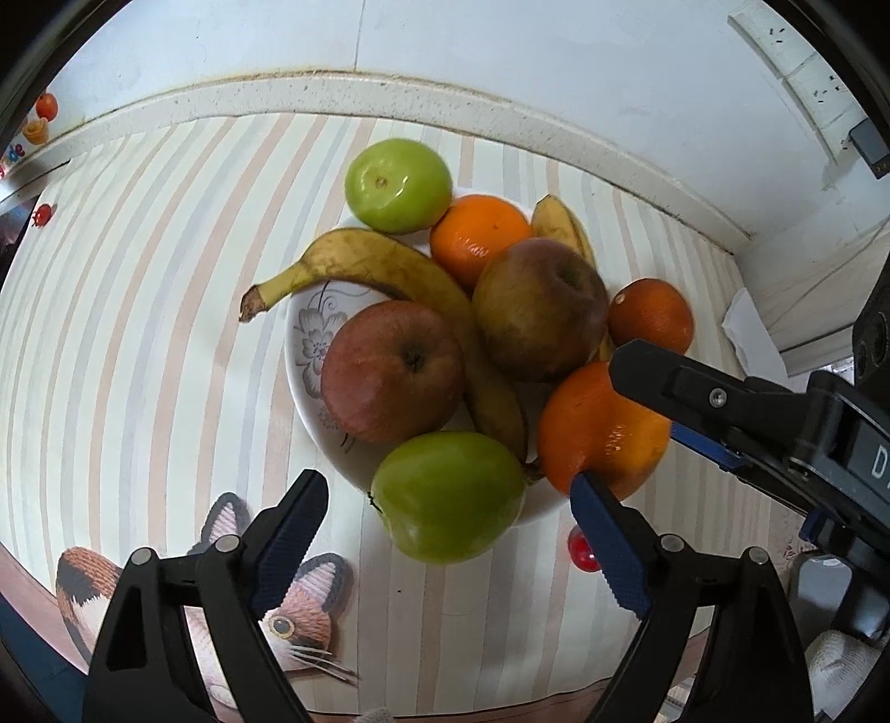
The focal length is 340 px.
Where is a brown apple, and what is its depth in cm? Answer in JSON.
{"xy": [394, 365], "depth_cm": 12.2}
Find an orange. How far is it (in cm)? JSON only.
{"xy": [588, 427], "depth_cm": 11.6}
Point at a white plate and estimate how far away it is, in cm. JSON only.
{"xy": [320, 310], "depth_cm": 17.0}
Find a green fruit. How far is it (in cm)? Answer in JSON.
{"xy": [396, 182], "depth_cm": 13.5}
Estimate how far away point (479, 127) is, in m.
0.252
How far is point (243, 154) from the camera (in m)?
0.202
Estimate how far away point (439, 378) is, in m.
0.128
